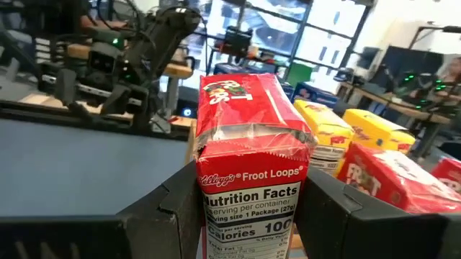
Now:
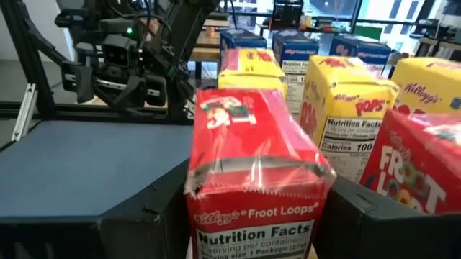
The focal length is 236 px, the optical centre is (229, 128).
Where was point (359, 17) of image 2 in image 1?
[296, 55]
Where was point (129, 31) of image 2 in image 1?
[115, 41]
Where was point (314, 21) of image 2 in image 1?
[260, 52]
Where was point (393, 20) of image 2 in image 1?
[321, 63]
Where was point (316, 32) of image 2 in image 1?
[260, 61]
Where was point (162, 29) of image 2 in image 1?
[142, 45]
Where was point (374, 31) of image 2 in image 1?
[307, 69]
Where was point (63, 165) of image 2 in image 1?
[18, 169]
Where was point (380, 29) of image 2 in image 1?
[311, 68]
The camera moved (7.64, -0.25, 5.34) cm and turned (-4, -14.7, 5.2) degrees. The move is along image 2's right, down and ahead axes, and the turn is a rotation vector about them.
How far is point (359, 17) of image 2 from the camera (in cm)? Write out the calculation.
Same point in image 1: (296, 55)
Lens distortion: small
Corrected for the turn = (296, 55) rotated by (4, 14.7, -5.2) degrees = (362, 17)
Disparity in x = 362 - 359 = 3 px, too small to triangulate
Estimated depth: about 406.1 cm
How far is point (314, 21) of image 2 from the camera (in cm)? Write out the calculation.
Same point in image 1: (260, 52)
Lens distortion: small
Corrected for the turn = (260, 52) rotated by (4, 14.7, -5.2) degrees = (318, 22)
Disparity in x = 318 - 314 = 4 px, too small to triangulate
Estimated depth: about 408.5 cm
